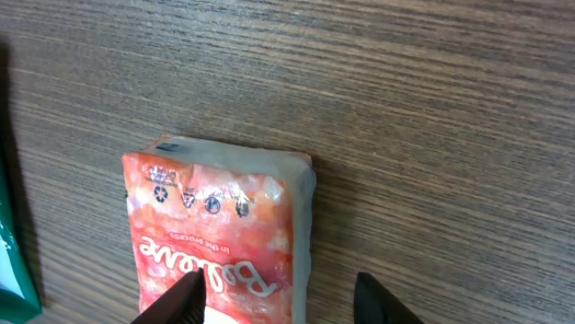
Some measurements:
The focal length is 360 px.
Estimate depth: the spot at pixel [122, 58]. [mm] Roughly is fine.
It's roughly 122 mm from the lens.

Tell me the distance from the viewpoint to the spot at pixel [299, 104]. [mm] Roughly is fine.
I'd say 106 mm.

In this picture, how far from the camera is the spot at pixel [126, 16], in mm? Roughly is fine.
116 mm.

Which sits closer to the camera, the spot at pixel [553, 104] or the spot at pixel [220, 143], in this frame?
The spot at pixel [553, 104] is in front.

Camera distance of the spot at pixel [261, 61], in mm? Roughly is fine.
That's 106 mm.

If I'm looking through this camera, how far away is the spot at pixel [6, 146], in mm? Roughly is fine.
156 mm, roughly.

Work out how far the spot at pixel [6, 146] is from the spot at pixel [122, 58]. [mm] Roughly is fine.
Close to 83 mm.

